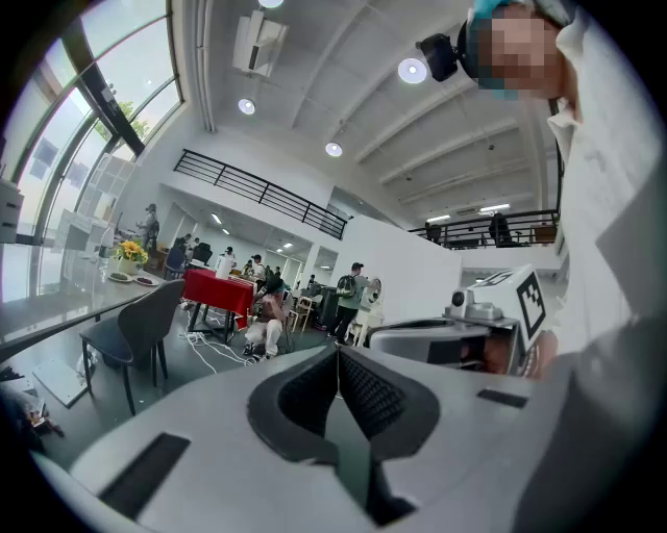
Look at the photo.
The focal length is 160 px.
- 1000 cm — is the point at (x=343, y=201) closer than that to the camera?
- Yes.
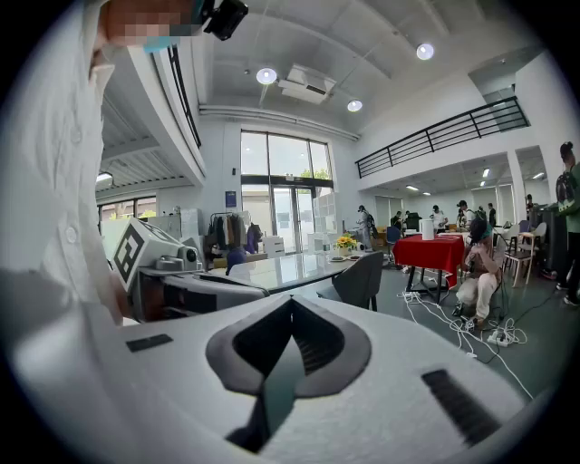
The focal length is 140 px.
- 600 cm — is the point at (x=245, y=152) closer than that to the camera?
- Yes.
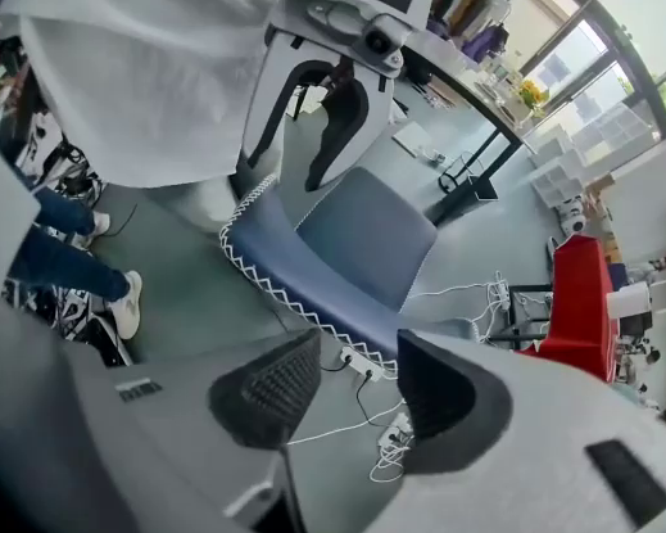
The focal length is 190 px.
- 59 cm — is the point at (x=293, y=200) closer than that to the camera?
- No.
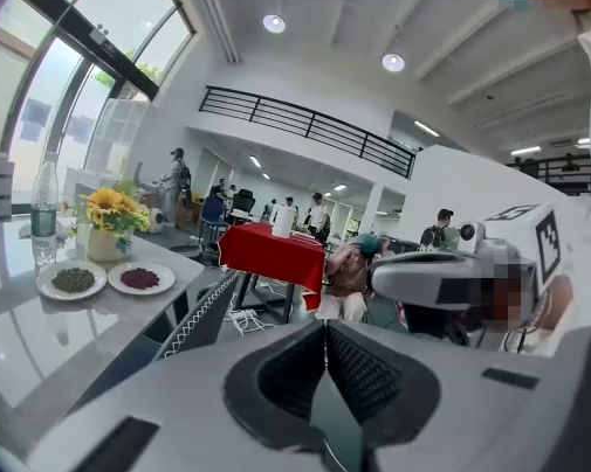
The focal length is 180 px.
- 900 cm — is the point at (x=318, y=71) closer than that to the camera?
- Yes.
